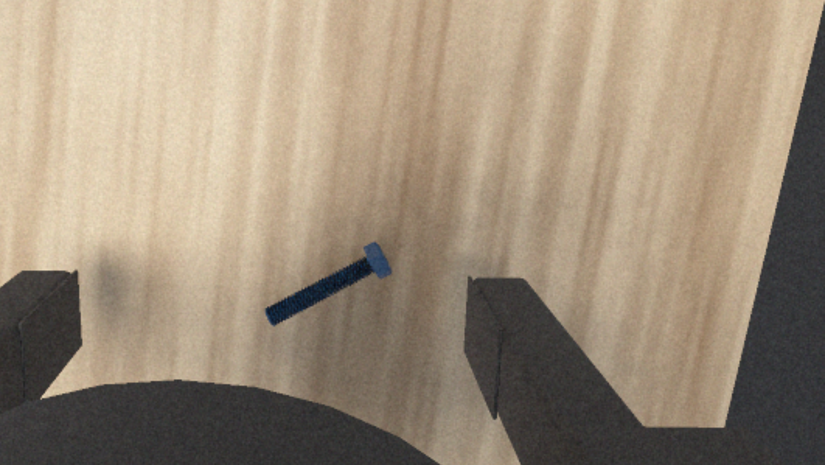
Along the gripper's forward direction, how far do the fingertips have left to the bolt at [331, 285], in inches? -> 0.8 inches.
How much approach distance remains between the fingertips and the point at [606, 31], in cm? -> 2.9 centimeters.
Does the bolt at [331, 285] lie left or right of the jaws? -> Right.
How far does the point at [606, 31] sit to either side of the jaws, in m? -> Right by 0.075 meters.
